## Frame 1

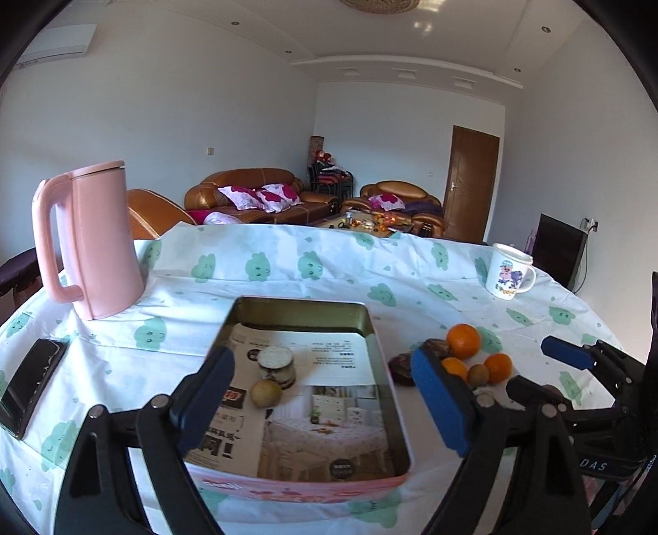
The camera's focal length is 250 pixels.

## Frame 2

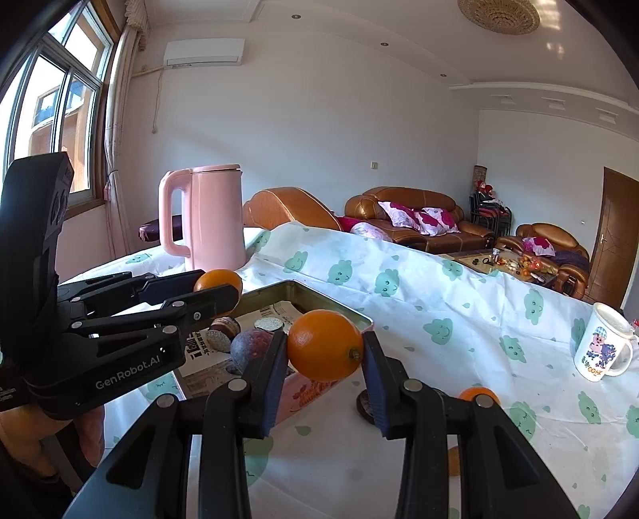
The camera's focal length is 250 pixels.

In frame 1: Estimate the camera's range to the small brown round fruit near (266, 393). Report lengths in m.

0.187 meters from the camera.

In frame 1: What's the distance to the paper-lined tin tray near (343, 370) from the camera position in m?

Somewhere near 0.243 meters.

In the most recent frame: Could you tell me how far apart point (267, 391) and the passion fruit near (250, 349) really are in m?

About 0.141 meters apart.

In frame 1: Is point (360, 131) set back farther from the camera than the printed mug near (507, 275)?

Yes.

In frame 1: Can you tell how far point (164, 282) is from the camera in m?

Looks like 0.345 meters.

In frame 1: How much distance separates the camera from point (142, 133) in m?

Depth: 1.577 meters.

